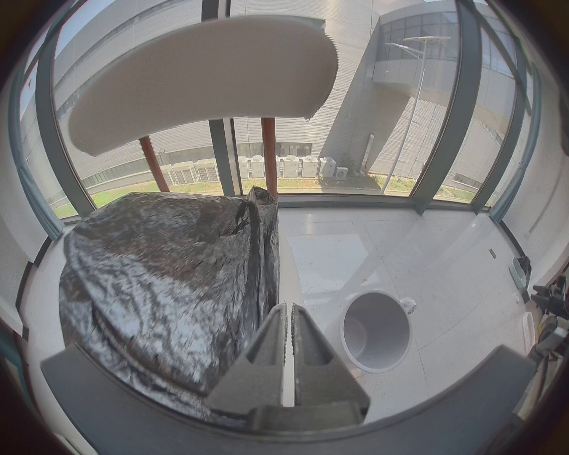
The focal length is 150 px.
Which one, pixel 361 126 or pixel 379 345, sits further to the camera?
pixel 361 126

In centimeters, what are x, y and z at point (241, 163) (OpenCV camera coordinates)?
(-24.0, -36.0, 81.7)

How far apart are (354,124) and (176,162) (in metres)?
1.000

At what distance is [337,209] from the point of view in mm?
1060

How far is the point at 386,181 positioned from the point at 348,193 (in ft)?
1.061

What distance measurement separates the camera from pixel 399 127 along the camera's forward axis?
0.707 m

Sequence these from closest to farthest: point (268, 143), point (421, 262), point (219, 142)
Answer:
1. point (268, 143)
2. point (219, 142)
3. point (421, 262)

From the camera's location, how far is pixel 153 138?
1.906 feet

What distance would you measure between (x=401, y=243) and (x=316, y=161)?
2.532ft

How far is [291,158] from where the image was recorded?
2.745 feet

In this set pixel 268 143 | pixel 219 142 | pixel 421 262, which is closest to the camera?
pixel 268 143

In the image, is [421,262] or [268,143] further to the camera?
[421,262]

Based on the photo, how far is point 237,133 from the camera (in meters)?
0.691

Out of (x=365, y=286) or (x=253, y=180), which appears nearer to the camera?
(x=365, y=286)

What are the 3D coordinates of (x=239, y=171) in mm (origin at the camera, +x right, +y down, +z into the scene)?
(-253, -324, 835)

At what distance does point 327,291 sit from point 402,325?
1.174 feet

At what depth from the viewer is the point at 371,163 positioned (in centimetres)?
88.9

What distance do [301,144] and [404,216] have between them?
3.260 feet

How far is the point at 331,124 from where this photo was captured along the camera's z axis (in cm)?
70.8

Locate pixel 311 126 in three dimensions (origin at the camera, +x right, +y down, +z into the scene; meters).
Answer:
(0.143, -0.532, 0.711)

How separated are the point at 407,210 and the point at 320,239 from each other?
94.4 centimetres

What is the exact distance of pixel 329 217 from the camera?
0.996 metres

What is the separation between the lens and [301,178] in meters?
0.935
